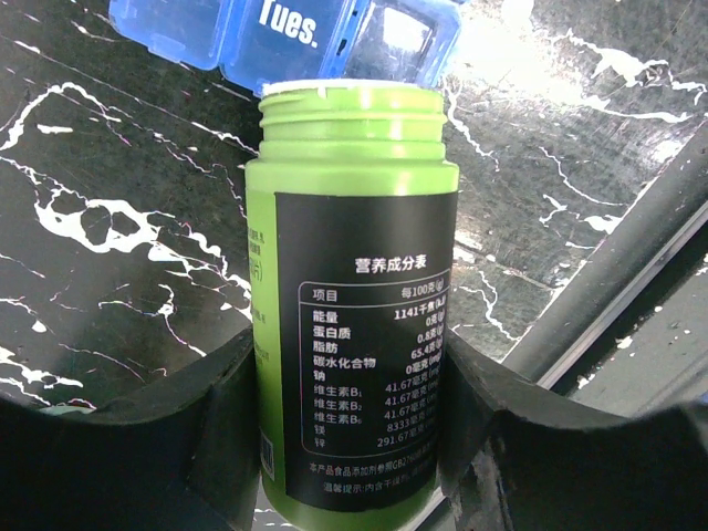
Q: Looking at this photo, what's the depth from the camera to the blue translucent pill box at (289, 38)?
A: approx. 111 mm
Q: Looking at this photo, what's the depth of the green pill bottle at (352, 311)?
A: approx. 86 mm
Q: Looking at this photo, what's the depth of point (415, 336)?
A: approx. 93 mm
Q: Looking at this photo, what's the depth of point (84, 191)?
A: approx. 154 mm
